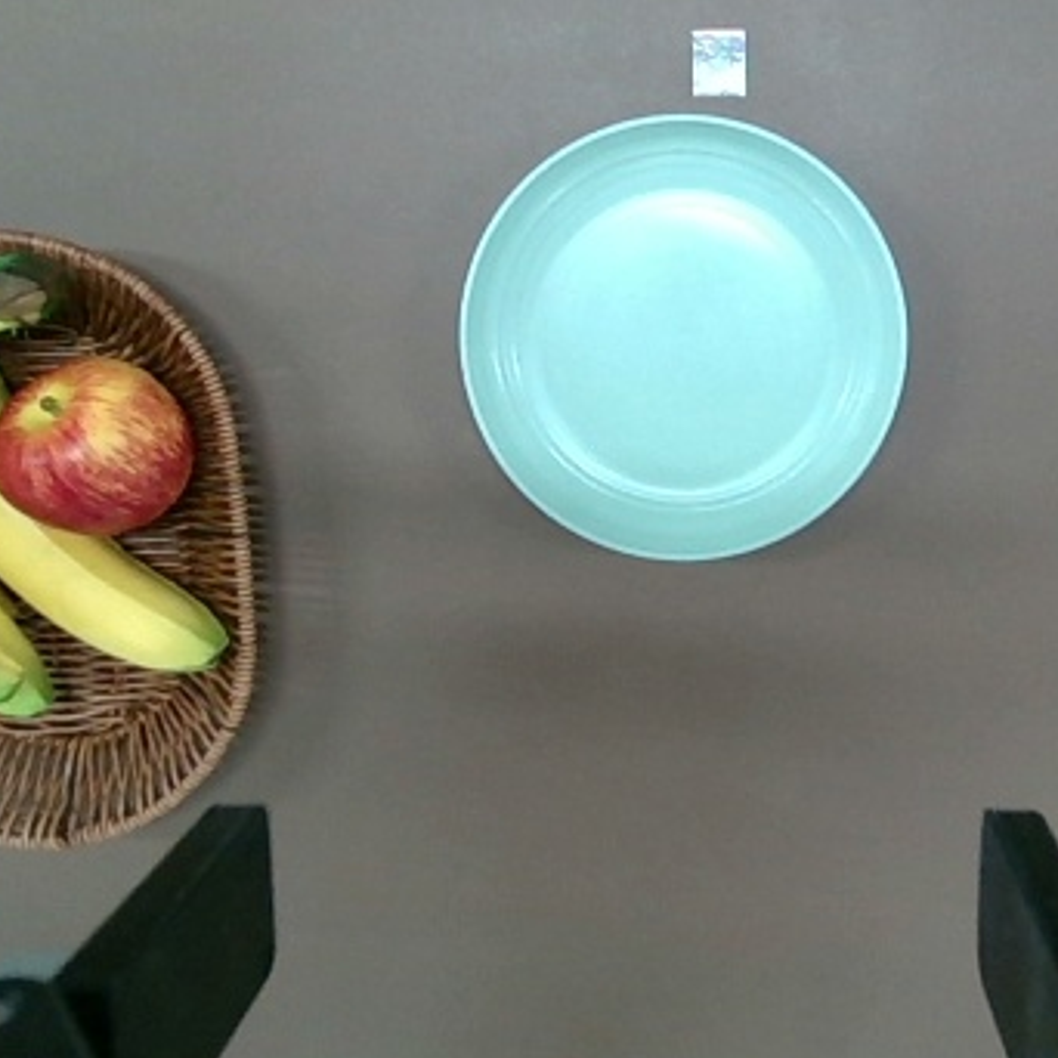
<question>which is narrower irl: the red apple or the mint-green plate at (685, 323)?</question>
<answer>red apple</answer>
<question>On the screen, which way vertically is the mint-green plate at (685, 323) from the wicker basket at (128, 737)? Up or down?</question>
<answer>up</answer>
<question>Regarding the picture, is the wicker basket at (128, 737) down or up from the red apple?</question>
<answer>down</answer>
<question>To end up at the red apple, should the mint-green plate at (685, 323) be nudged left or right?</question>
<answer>left</answer>
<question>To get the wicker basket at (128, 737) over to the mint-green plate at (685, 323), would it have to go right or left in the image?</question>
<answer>right</answer>
